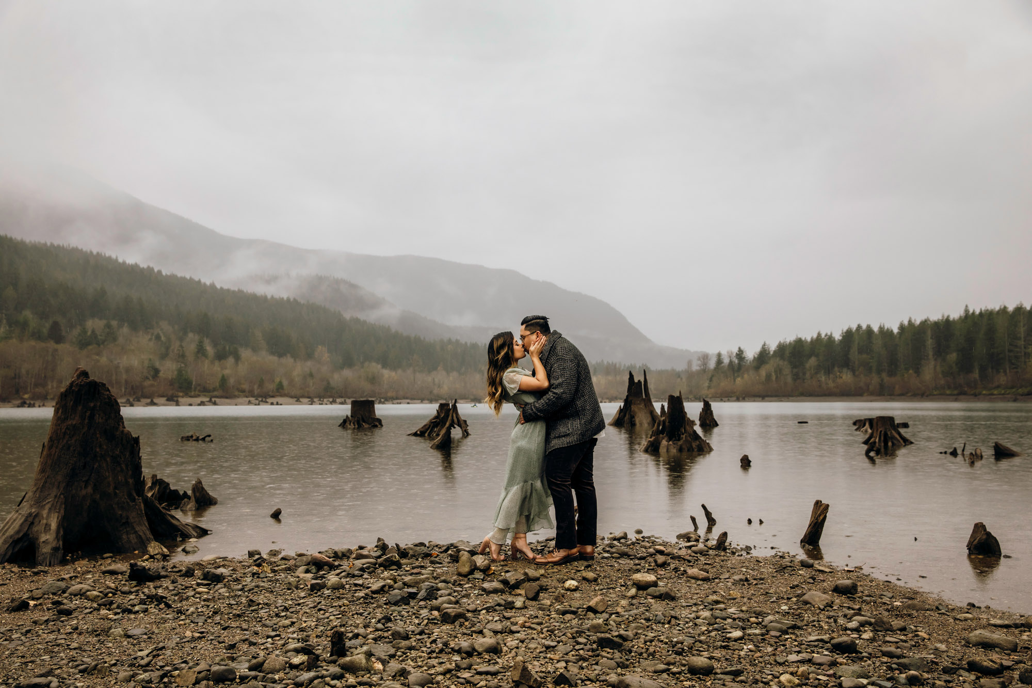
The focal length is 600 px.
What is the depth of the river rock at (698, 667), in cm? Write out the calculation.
Opposite edges: (687, 665), (714, 666)
True size ~ 22.5 cm
Size in pixels = sqrt((714 - 687)**2 + (666 - 665)**2) = 27 px
Distance = focal length * true size / size in pixels = 600 * 22.5 / 27 = 500.0 cm
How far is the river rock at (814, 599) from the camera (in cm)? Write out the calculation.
Opposite edges: (802, 595), (830, 604)
True size ~ 34.1 cm
Size in pixels = sqrt((830 - 802)**2 + (604 - 595)**2) = 29 px
Distance = focal length * true size / size in pixels = 600 * 34.1 / 29 = 705.5 cm
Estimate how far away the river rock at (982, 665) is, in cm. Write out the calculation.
Opposite edges: (966, 663), (1004, 670)
True size ~ 32.2 cm
Size in pixels = sqrt((1004 - 966)**2 + (670 - 663)**2) = 39 px
Distance = focal length * true size / size in pixels = 600 * 32.2 / 39 = 495.4 cm
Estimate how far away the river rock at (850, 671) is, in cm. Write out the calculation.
Opposite edges: (835, 671), (868, 672)
True size ~ 26.9 cm
Size in pixels = sqrt((868 - 835)**2 + (672 - 671)**2) = 33 px
Distance = focal length * true size / size in pixels = 600 * 26.9 / 33 = 489.1 cm
